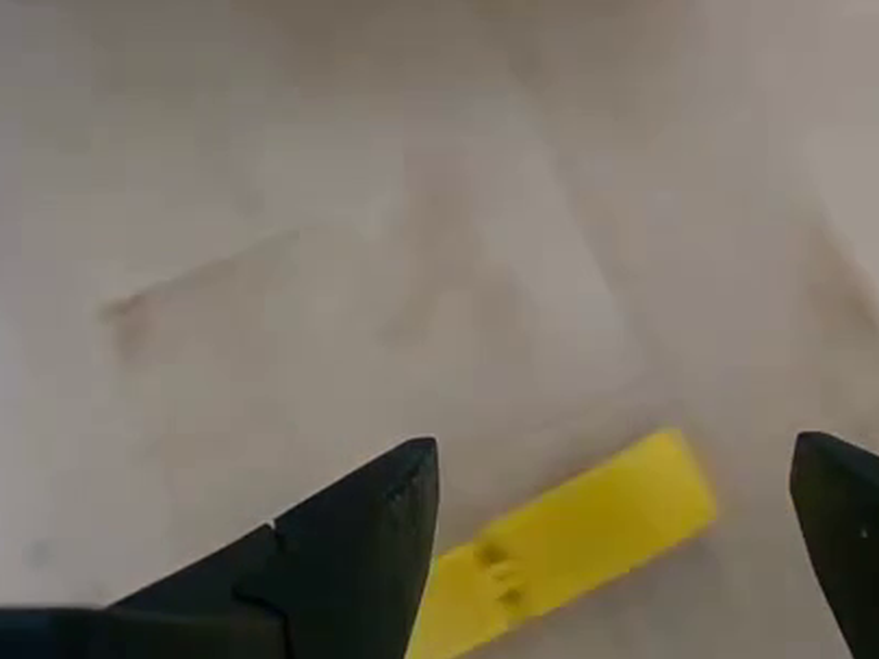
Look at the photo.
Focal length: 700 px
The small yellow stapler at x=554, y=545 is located 2.0 cm from the end effector's fingertips.
